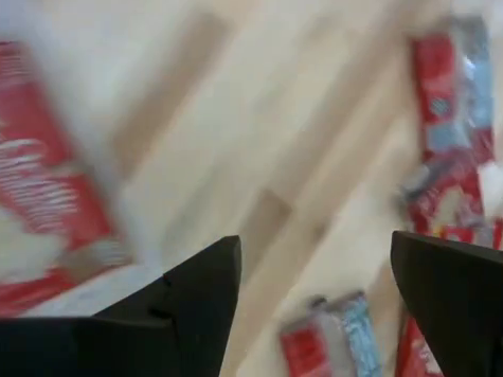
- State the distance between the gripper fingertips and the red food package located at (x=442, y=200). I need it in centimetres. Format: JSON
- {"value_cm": 33.8}
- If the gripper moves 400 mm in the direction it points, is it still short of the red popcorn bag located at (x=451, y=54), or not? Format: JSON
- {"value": false}
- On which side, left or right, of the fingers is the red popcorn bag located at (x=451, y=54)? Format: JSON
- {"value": "right"}
